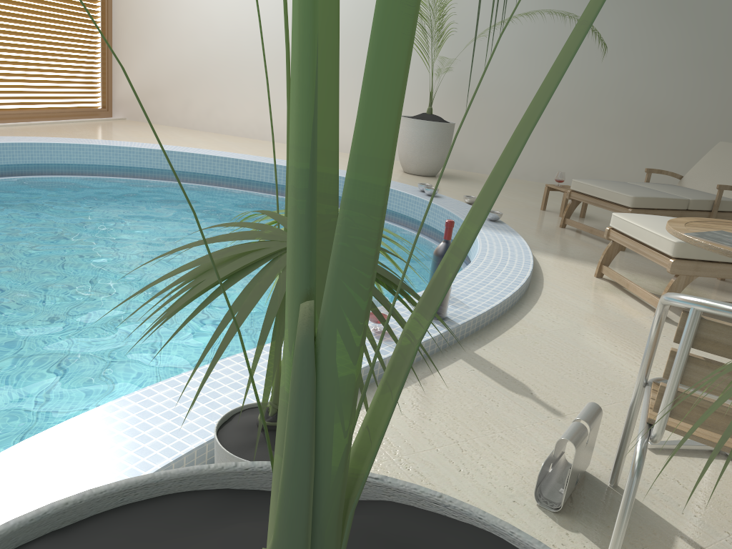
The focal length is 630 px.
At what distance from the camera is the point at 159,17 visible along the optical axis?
8.89 m

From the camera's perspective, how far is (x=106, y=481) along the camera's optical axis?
149 cm

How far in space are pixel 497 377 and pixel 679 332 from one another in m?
1.20

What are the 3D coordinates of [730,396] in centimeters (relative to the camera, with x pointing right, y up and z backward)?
(45, -15, -79)

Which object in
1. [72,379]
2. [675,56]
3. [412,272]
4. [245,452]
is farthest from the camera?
[675,56]

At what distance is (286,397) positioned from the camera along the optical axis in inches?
11.7

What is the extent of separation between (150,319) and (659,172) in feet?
15.5

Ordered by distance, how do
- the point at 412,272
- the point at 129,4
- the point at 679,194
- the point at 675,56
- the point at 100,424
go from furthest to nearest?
1. the point at 129,4
2. the point at 675,56
3. the point at 679,194
4. the point at 412,272
5. the point at 100,424

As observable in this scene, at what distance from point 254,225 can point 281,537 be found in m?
0.69

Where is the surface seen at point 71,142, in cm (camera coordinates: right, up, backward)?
(-290, 130, -623)

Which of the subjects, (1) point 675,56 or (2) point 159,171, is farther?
(1) point 675,56

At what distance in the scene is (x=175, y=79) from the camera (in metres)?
9.08

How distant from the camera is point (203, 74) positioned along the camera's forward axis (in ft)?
29.4

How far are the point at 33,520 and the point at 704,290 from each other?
4.30 metres

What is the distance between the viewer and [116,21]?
907 cm

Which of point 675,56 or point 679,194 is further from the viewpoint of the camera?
point 675,56

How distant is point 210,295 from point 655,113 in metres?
8.02

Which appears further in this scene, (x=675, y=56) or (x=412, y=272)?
(x=675, y=56)

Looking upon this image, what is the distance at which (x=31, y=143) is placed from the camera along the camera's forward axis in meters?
5.99

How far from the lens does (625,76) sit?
7.67 meters

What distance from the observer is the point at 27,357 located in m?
2.71

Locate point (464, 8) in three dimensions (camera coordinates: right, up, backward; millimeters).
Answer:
(1225, 3311, -7903)

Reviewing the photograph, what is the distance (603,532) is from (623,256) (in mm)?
3429
